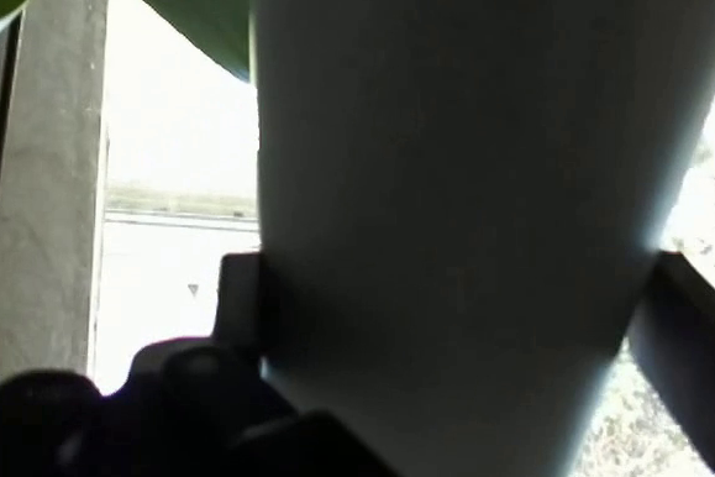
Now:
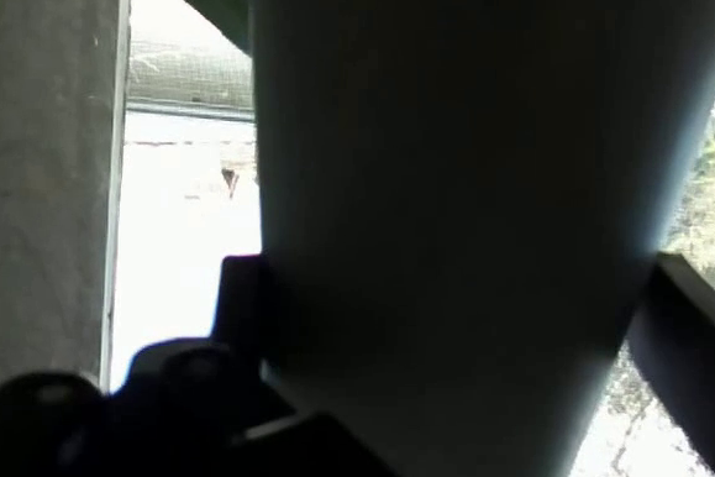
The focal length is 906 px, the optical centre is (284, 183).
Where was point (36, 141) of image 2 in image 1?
[43, 147]
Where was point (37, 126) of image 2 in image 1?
[44, 135]
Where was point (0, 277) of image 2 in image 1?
[10, 261]
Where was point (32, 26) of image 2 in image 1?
[43, 55]
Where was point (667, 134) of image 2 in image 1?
on the gripper
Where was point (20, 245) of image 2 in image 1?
[27, 233]
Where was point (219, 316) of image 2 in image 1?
on the gripper
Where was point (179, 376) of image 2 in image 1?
on the gripper
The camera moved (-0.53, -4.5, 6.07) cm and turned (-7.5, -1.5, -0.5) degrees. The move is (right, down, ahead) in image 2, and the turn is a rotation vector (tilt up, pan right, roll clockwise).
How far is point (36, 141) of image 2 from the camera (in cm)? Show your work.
In image 1: (43, 147)
Lens distortion: small
With the camera's turn undone = (43, 147) rotated by (7.5, 1.5, 0.5) degrees = (66, 26)
Shift in y = 26 - 141 = -115 px
Pixels from centre = 26 - 183 = -157 px
Depth = (focal length × move down - pixels from centre × move ahead) / shift = (906 × (-4.5) - (-157) × 6.07) / (-115) = (-4077 - (-952.99)) / (-115) = -3124.01 / (-115) = 27.2 cm
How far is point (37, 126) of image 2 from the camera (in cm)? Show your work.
In image 1: (44, 135)
Lens distortion: small
With the camera's turn undone = (44, 135) rotated by (7.5, 1.5, 0.5) degrees = (67, 13)
Shift in y = 13 - 126 = -113 px
Pixels from centre = 13 - 183 = -170 px
Depth = (focal length × move down - pixels from centre × move ahead) / shift = (906 × (-4.5) - (-170) × 6.07) / (-113) = (-4077 - (-1031.9)) / (-113) = -3045.1 / (-113) = 26.9 cm
